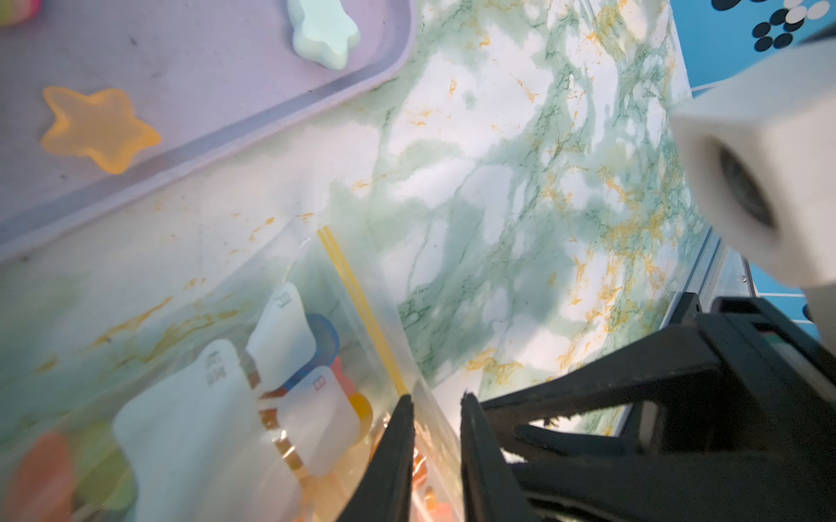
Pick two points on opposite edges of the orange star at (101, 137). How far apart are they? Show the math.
Real size ≈ 1.9 cm
Opposite edges: (100, 166), (103, 90)
Apparent size = sqrt((103 - 100)^2 + (166 - 90)^2) = 76 px
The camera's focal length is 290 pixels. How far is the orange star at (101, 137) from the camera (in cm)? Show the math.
Depth = focal length * real size / apparent size = 290 * 1.9 / 76 = 7.2 cm
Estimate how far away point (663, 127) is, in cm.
30.1
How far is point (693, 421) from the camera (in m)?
0.09
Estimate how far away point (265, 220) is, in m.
0.10
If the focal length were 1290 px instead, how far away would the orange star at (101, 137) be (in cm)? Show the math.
Depth = focal length * real size / apparent size = 1290 * 1.9 / 76 = 32.2 cm
